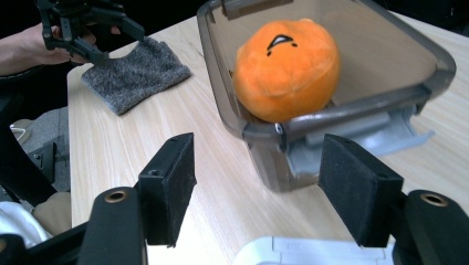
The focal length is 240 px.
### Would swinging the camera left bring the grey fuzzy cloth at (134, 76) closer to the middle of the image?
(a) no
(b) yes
(b)

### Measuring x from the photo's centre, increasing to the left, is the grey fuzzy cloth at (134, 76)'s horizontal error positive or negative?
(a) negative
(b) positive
(b)

